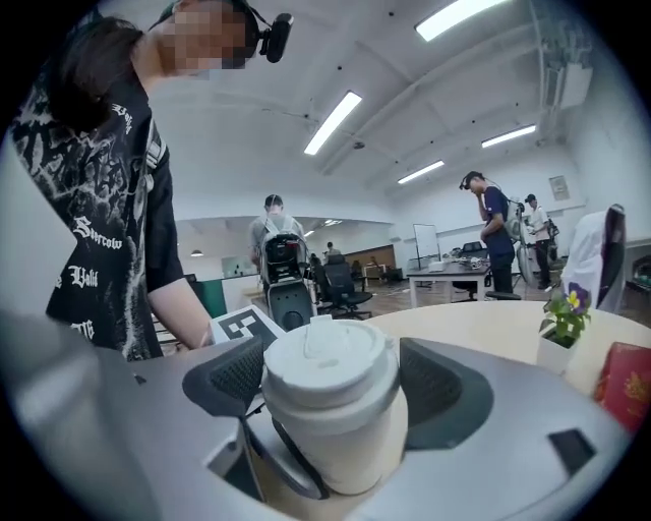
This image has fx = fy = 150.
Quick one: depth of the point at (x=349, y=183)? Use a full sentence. The range from the camera to the point at (x=349, y=183) is 413cm.
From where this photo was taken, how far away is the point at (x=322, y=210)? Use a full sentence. The point at (x=322, y=210) appears at a camera distance of 372cm.
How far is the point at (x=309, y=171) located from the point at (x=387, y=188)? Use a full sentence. The point at (x=309, y=171) and the point at (x=387, y=188) sit about 250cm from each other.
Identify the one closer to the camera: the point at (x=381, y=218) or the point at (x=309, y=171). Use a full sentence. Between the point at (x=381, y=218) and the point at (x=309, y=171), the one that comes first in depth is the point at (x=309, y=171).
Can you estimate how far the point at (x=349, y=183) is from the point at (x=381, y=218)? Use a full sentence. The point at (x=381, y=218) and the point at (x=349, y=183) are 155cm apart.
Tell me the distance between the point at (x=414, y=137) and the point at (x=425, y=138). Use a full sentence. Going straight from the point at (x=414, y=137) to the point at (x=425, y=138) covers 27cm.
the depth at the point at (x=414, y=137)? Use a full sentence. The depth of the point at (x=414, y=137) is 239cm.
